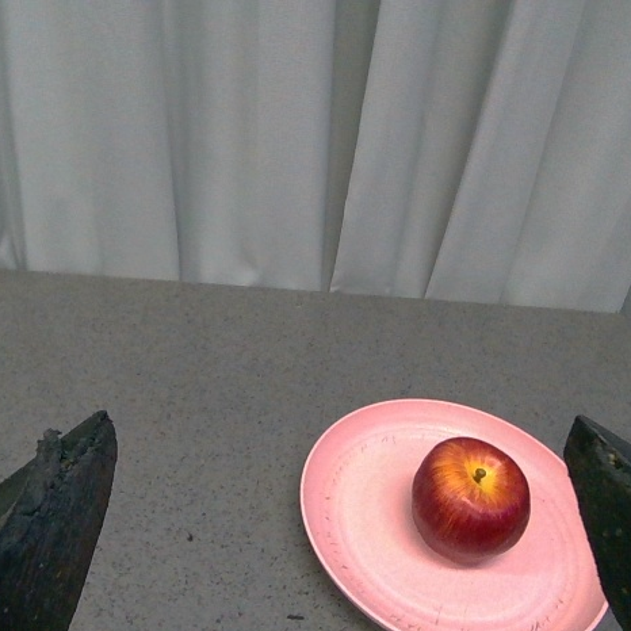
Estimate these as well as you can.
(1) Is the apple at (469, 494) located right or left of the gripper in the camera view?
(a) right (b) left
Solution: a
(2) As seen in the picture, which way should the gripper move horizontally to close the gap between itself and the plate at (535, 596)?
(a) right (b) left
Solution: a
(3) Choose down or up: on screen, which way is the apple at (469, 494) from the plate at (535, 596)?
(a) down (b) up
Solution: b
